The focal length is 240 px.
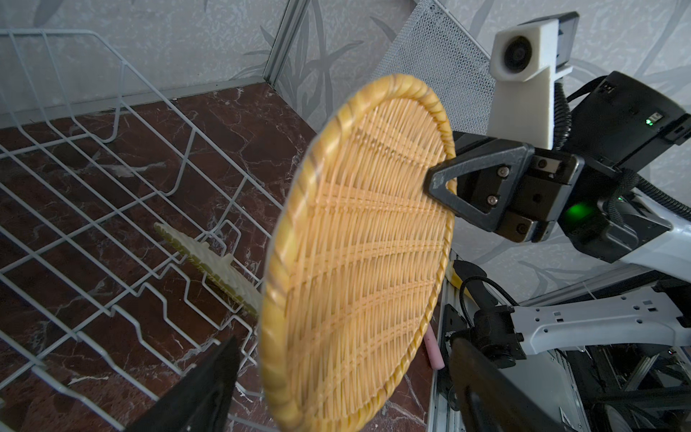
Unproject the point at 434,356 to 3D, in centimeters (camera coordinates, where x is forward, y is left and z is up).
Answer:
(47.1, -17.6, -25.8)

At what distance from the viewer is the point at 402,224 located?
6.24 inches

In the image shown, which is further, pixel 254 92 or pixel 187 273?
pixel 254 92

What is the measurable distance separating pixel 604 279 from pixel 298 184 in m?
0.913

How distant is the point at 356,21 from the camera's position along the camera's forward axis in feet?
1.946

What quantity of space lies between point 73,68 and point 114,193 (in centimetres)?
19.0

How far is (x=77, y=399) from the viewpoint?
0.221m

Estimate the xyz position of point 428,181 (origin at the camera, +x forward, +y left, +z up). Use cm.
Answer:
(16.4, -5.6, 2.1)

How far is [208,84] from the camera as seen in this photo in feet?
1.794

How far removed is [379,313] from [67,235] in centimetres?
35.9

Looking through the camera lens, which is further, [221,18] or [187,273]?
[221,18]

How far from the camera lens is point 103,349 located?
245 millimetres

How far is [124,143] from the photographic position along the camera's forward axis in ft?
1.208

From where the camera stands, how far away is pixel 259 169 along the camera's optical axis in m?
0.496

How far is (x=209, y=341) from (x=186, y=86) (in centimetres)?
48.5

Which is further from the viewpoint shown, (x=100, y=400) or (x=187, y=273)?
(x=187, y=273)

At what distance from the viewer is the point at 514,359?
422 millimetres

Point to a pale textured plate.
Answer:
[209, 262]
